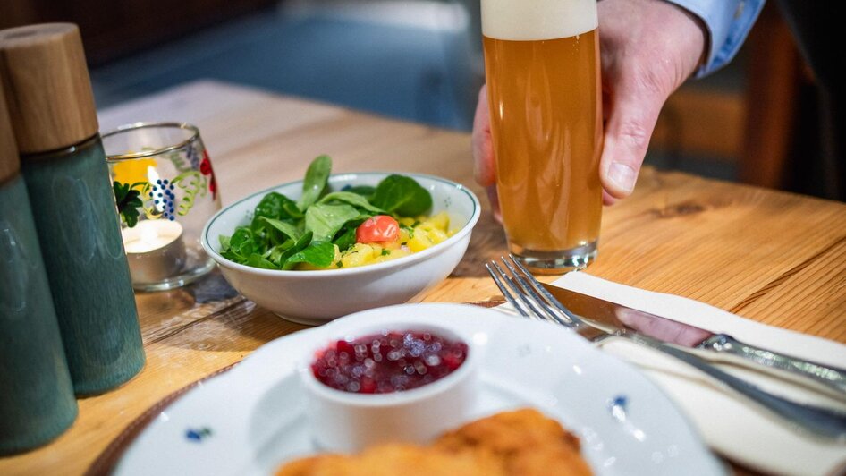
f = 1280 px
Which has more distance from the camera: the tealight candle at (154, 250) or the small white ramekin at (392, 407)?
A. the small white ramekin B. the tealight candle
B

please estimate depth for pixel (583, 392)
A. 247 mm B. 512 mm
B

which one closer to camera, pixel (91, 173) or pixel (508, 169)?
A. pixel (508, 169) B. pixel (91, 173)
B

Give me the depth of the glass candle holder at (162, 201).
A. 1304 mm B. 661 mm
B

How far into the scene is pixel (224, 343), counting from the camera?
A. 607 mm B. 1104 mm
A

